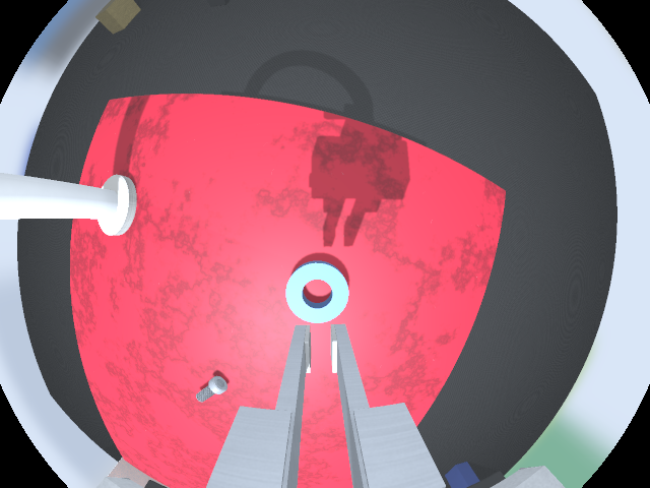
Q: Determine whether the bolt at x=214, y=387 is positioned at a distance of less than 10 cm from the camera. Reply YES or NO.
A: NO
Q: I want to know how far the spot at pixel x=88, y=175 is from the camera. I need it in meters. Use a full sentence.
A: The distance between the lens and the spot at pixel x=88, y=175 is 0.219 m.
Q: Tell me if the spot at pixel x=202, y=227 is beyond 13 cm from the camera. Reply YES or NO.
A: YES
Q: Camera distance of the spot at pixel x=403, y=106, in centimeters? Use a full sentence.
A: The camera sees the spot at pixel x=403, y=106 at a depth of 97.9 cm.
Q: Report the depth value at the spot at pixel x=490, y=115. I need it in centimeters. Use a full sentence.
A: The z-distance from the camera to the spot at pixel x=490, y=115 is 99.9 cm.
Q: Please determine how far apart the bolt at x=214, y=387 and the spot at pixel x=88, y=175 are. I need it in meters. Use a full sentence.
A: Measured in 3D, the distance from the bolt at x=214, y=387 to the spot at pixel x=88, y=175 is 0.425 m.
